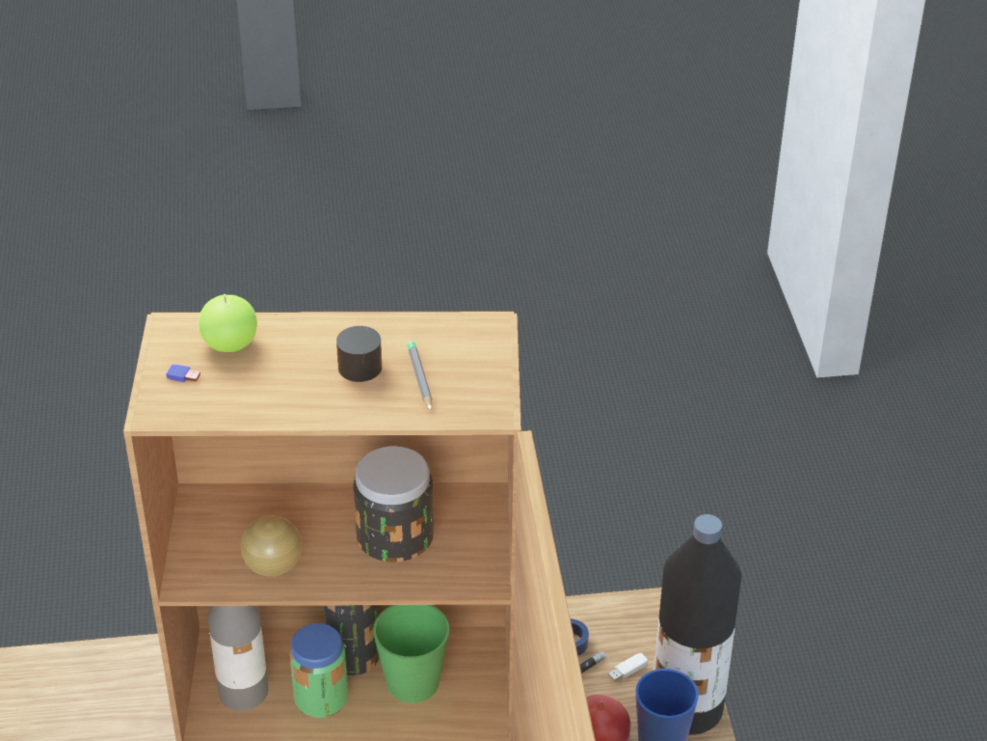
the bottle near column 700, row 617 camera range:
2.06 m.
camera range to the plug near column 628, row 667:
2.26 m.
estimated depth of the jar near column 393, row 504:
1.99 m.
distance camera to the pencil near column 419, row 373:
1.89 m.
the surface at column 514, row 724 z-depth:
2.11 m.
